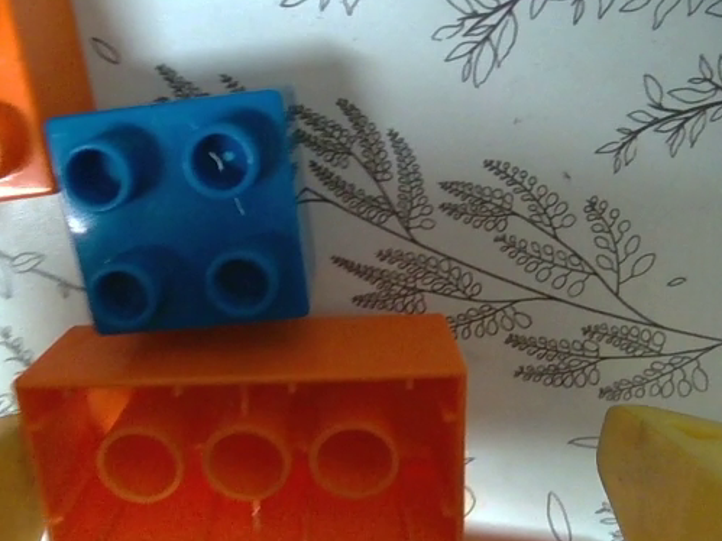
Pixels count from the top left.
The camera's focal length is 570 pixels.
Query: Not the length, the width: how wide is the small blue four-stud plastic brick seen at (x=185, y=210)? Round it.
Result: 3 cm.
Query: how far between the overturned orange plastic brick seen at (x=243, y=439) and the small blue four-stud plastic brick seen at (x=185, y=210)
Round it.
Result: 4 cm.
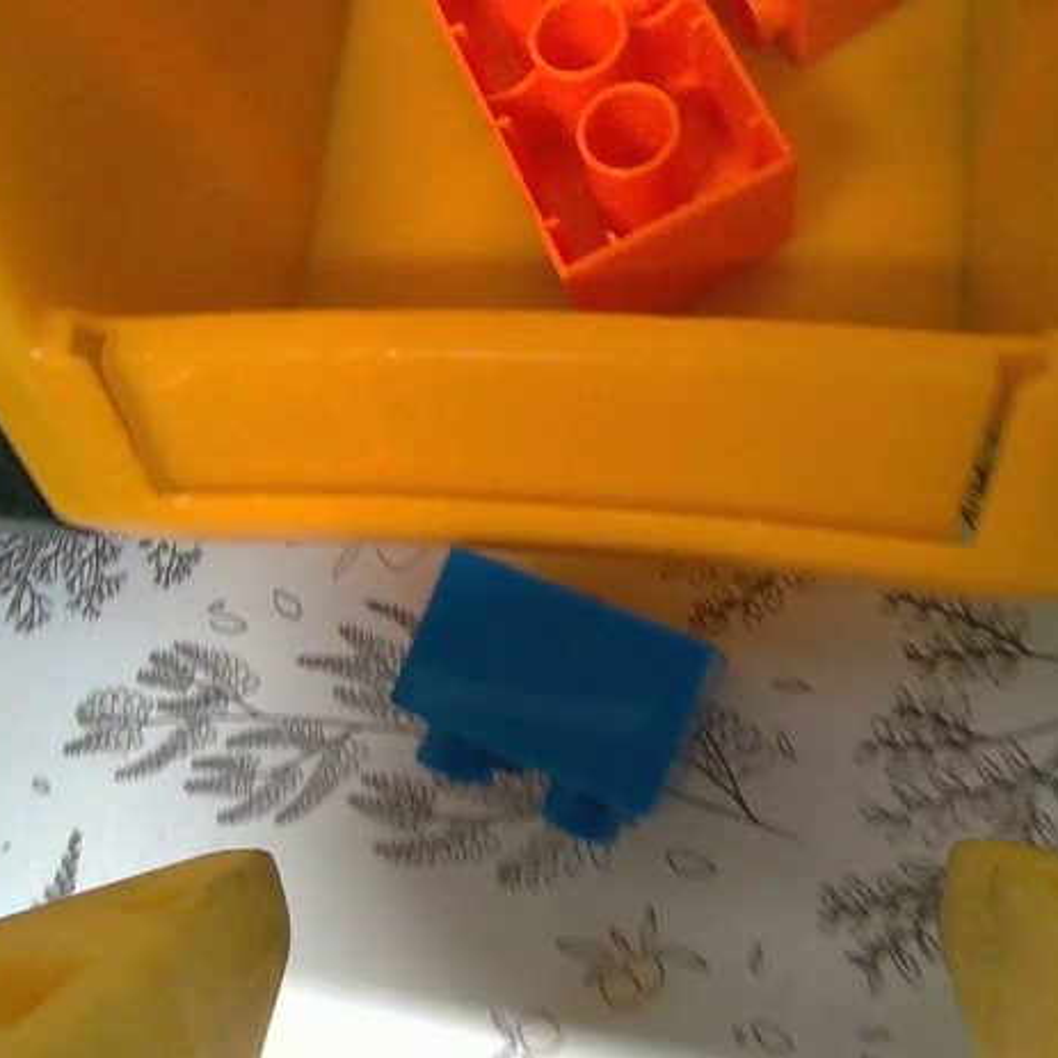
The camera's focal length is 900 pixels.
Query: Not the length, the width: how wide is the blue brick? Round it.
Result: 2 cm.
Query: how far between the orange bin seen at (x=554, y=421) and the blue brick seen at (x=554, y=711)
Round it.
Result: 3 cm.
